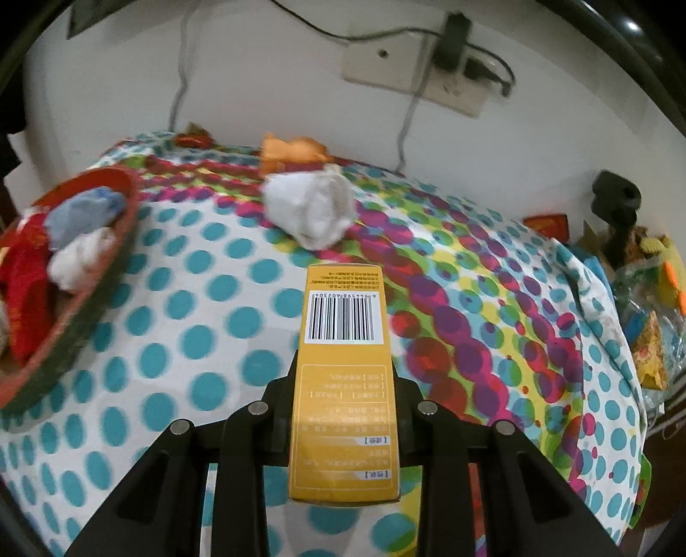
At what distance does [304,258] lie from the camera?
7.99 inches

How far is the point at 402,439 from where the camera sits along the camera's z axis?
65 millimetres

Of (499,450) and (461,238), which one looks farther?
(461,238)

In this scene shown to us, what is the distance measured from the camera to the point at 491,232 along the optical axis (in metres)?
0.279

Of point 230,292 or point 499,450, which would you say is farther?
point 230,292

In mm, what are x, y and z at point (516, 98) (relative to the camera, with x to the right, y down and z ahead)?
(207, -230, 199)

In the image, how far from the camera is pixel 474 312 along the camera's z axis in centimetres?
19.5

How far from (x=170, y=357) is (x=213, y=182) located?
0.684 ft

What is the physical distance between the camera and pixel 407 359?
0.529 feet

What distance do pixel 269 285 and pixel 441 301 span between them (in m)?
0.130

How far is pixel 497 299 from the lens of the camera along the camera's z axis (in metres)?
0.209

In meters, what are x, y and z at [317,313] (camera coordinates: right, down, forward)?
(-0.009, 0.007, 0.088)

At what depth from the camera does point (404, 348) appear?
16.6 cm

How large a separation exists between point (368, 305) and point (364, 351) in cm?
1.8

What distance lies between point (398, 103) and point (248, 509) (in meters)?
0.358

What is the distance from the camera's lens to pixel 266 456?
63mm

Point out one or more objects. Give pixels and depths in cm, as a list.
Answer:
- rumpled polka-dot cloth (194, 333): 14.8 cm
- yellow carton (345, 386): 7.2 cm
- orange scrap (291, 150): 25.0 cm

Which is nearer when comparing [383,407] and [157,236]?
[383,407]
